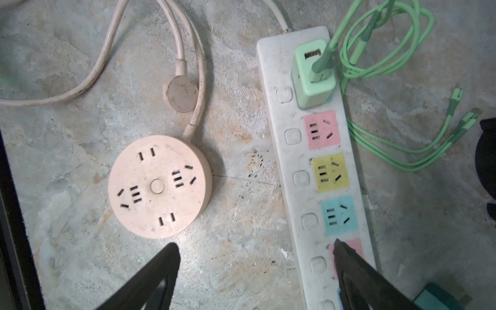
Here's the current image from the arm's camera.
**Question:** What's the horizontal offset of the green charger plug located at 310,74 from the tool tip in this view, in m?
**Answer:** right: 0.043

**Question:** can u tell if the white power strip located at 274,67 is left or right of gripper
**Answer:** right

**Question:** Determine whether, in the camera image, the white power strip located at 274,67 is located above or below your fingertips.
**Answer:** above

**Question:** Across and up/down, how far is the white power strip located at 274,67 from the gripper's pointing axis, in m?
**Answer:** right: 0.023 / up: 0.080

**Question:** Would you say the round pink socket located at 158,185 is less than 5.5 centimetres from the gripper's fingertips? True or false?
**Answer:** false

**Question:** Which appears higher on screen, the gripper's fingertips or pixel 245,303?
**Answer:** the gripper's fingertips

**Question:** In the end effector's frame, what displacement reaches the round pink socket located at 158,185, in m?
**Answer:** left: 0.098 / down: 0.022 / forward: 0.086

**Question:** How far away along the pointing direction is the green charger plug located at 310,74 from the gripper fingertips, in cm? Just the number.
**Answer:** 7.8

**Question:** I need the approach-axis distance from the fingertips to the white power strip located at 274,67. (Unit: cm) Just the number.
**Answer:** 13.8

